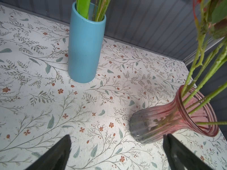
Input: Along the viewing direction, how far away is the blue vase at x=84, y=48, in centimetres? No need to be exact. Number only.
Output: 23
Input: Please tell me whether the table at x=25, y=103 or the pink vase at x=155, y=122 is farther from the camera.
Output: table
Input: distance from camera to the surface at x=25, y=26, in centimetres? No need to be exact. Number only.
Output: 39
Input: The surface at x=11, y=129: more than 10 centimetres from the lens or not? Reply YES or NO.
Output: YES
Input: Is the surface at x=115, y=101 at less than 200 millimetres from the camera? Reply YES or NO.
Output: NO
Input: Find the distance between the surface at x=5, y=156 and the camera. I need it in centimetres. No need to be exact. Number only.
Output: 22
